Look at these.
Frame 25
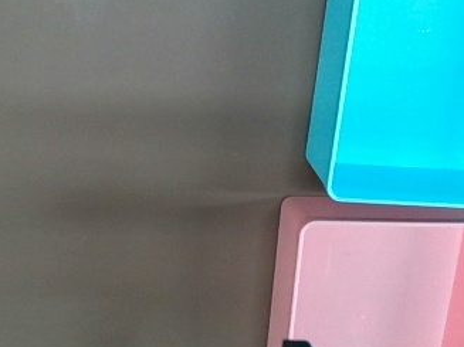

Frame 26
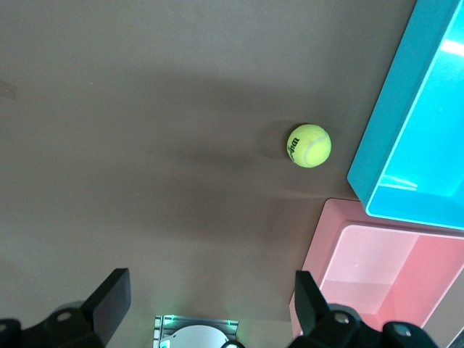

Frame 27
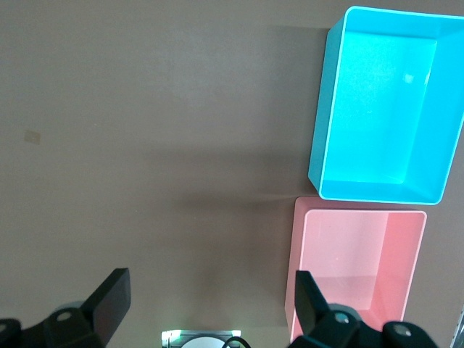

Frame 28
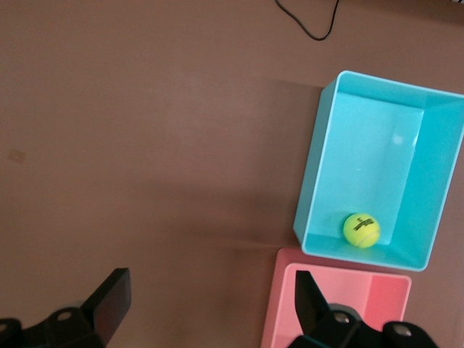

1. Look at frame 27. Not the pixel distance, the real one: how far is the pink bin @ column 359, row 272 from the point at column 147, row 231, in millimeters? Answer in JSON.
{"estimate_mm": 507}
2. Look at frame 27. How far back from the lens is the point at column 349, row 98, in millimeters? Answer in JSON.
{"estimate_mm": 569}
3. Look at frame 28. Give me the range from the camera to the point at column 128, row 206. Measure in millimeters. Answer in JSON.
{"estimate_mm": 567}
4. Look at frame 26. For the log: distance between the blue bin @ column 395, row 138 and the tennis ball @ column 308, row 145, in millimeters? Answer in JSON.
{"estimate_mm": 115}
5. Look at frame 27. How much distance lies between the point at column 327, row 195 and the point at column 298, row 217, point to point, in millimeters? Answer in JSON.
{"estimate_mm": 85}
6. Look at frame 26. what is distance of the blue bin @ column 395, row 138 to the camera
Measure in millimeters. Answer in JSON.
{"estimate_mm": 379}
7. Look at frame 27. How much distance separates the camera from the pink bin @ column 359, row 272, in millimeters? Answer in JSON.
{"estimate_mm": 673}
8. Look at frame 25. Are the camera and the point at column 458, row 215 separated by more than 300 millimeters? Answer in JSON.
{"estimate": true}
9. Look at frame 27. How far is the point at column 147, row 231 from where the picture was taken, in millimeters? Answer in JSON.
{"estimate_mm": 619}
